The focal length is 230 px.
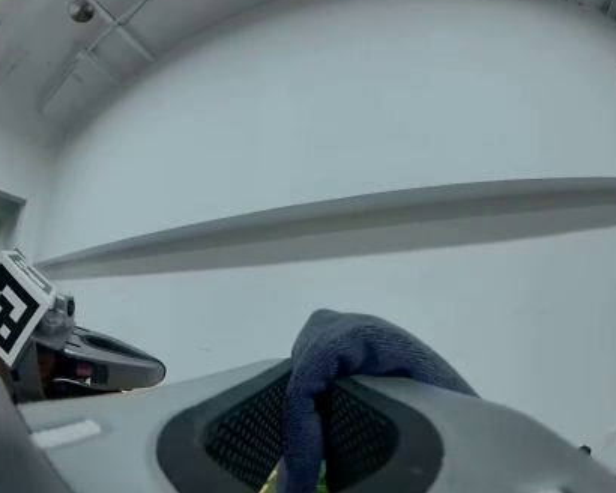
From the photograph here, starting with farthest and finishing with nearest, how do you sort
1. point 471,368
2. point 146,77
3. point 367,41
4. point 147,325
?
point 146,77 > point 147,325 > point 367,41 > point 471,368

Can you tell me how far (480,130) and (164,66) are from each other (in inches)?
79.89

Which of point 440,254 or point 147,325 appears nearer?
point 440,254

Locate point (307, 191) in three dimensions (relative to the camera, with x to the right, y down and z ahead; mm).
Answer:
(-3, -176, 715)

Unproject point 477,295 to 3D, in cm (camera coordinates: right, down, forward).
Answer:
(57.1, 16.4, 65.3)

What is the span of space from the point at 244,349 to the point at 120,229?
0.85 metres

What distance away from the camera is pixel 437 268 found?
711mm

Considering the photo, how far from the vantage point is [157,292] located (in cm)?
101.8

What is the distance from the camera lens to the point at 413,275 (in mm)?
727

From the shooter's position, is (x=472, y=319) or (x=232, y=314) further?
(x=232, y=314)

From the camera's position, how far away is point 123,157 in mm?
1106

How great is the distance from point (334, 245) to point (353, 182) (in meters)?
0.25

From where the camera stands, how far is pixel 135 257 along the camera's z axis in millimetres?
1118

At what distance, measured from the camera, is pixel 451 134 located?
0.63 meters

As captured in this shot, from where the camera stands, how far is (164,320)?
0.97 metres

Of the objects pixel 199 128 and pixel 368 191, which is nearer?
pixel 368 191

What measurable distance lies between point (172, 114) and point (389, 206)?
1.22 metres

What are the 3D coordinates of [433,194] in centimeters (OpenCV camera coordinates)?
(39.7, -16.6, 65.7)

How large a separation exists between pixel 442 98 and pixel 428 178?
1.163ft

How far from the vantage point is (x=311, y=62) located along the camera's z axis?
859 millimetres

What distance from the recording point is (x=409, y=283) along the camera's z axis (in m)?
0.73

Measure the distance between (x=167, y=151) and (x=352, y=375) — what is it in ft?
4.10

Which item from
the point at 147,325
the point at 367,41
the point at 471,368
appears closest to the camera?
the point at 471,368
